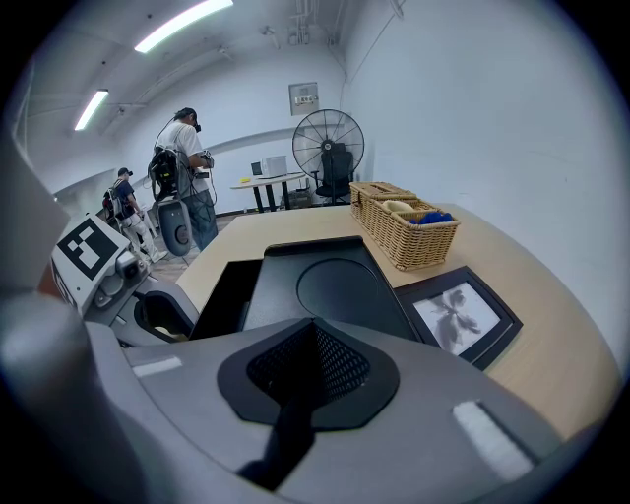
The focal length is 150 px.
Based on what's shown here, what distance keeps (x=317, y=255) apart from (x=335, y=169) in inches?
71.47

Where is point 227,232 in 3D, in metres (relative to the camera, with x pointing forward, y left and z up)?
(0.443, 0.287, 0.052)

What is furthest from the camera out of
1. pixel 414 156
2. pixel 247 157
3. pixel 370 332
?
pixel 247 157

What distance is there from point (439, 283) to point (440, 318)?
0.213ft

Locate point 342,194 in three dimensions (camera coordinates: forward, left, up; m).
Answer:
(1.993, -0.364, 0.761)

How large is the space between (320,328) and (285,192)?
86.34 inches

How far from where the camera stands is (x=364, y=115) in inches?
52.03

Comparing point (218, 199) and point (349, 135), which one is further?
point (218, 199)

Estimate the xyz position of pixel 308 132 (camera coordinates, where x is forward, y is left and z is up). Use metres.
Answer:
(1.391, 0.081, 1.281)

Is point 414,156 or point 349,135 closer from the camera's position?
point 414,156

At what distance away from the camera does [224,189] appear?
2412 mm

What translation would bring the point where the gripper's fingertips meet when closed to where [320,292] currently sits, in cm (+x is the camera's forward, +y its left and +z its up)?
(3.3, -1.1, 1.0)

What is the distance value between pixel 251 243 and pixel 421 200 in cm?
43.3

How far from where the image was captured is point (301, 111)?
1.859m

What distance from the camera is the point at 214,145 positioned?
2003mm

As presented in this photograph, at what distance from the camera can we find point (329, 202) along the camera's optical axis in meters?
2.506

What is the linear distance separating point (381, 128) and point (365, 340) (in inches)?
64.40

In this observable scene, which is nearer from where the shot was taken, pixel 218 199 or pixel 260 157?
pixel 260 157

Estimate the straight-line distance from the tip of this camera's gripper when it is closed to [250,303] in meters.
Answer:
0.063

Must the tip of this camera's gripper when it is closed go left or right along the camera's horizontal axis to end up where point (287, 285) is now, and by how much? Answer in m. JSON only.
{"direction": "left", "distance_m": 0.022}

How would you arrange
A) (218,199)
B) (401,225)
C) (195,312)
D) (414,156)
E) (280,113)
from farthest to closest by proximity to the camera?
(218,199) > (280,113) > (414,156) > (401,225) > (195,312)

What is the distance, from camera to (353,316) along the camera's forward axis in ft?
0.378

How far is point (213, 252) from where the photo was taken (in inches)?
13.65

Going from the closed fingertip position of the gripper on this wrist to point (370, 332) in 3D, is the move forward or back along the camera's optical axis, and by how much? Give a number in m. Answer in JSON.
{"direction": "back", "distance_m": 0.026}

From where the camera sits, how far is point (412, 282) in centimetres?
21.7

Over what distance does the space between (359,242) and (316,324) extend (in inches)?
5.10

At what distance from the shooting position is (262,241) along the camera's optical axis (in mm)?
373
